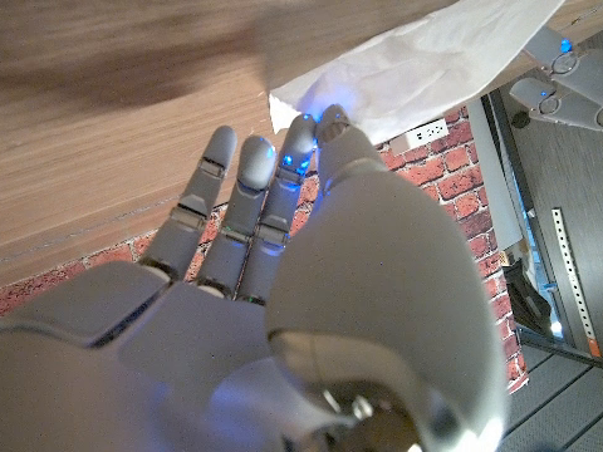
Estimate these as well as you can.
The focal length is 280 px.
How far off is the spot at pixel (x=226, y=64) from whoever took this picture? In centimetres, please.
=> Around 15.1 cm
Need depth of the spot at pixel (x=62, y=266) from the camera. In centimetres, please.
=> Around 56.4 cm
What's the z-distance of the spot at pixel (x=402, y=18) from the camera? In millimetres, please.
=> Around 187 mm
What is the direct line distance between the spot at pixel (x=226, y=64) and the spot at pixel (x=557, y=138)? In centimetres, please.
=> Around 210.4 cm
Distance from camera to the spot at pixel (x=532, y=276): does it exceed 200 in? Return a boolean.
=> False
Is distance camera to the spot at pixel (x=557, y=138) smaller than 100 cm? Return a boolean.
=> False
